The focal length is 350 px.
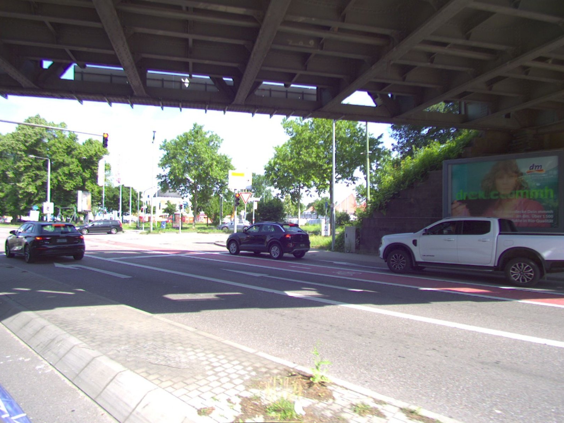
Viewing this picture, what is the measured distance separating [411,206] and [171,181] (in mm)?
37995

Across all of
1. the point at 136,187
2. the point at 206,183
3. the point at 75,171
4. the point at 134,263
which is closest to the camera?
the point at 134,263

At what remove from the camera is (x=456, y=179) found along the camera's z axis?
1455 centimetres

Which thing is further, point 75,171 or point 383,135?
point 75,171

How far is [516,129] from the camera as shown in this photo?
14.3 metres

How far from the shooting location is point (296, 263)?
13355 mm

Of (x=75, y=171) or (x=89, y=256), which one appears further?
(x=75, y=171)

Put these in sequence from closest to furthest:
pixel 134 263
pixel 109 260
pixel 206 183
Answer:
pixel 134 263
pixel 109 260
pixel 206 183

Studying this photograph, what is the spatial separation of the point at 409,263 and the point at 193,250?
1104 cm

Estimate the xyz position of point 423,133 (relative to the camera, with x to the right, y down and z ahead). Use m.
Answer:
(11.11, -6.01, 28.16)

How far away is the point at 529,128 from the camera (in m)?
14.0

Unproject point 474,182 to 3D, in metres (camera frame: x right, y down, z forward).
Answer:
(7.56, -1.10, 14.16)

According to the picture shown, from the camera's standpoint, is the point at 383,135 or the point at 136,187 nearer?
the point at 383,135

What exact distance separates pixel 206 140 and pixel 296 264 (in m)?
36.8

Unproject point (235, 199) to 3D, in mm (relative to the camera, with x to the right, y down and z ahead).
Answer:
(-10253, -2641, 77436)

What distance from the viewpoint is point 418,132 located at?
84.5 feet

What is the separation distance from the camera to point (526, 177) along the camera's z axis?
1306 cm

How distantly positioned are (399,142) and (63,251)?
26.3 m

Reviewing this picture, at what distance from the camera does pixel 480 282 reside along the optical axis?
32.2ft

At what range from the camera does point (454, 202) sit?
1456 cm

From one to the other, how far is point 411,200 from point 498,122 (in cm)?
436

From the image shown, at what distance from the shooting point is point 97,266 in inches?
432

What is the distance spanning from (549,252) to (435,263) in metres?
2.75
